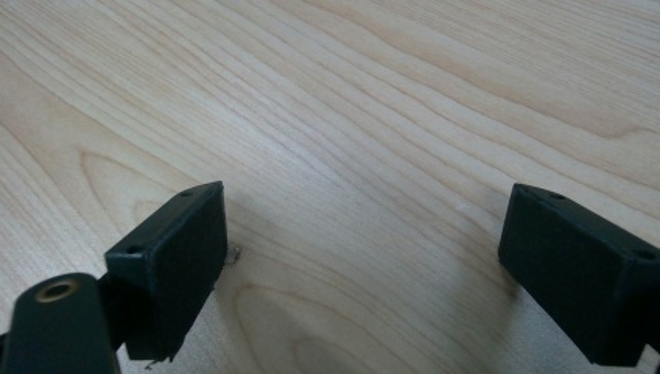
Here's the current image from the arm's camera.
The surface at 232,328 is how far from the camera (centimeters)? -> 9.3 cm
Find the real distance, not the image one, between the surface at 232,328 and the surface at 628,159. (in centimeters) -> 14.0 cm
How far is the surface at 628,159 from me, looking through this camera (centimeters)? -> 11.5 cm
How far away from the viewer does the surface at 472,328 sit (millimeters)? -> 92 mm
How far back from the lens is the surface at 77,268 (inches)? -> 4.0 in
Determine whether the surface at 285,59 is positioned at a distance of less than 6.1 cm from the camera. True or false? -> false
